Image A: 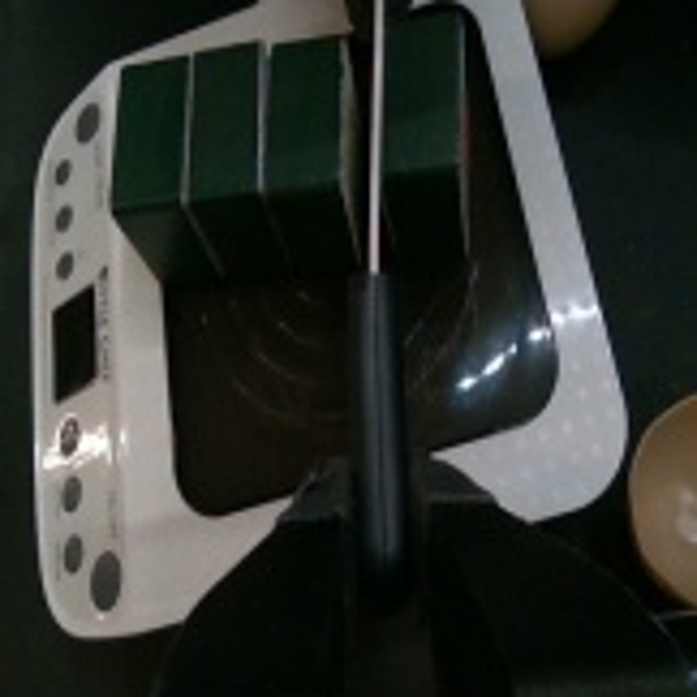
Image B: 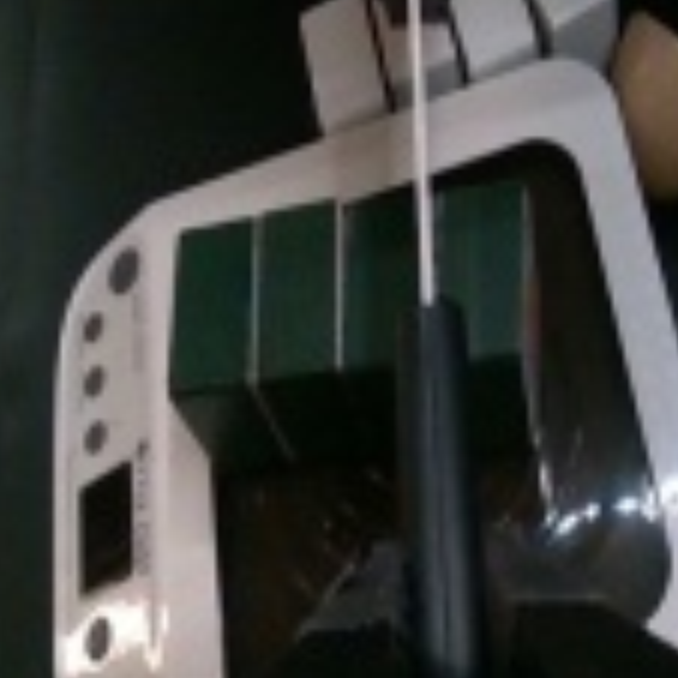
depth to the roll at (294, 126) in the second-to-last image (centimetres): 20.6
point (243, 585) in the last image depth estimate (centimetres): 27.9
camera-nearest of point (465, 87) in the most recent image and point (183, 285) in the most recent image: point (183, 285) in the most recent image
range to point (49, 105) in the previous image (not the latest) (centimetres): 32.7
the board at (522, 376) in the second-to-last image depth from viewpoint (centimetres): 21.1
